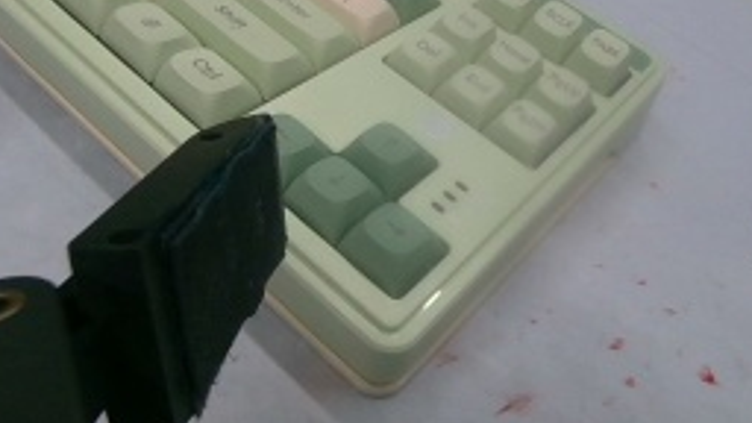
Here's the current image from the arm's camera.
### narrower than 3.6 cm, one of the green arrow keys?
yep

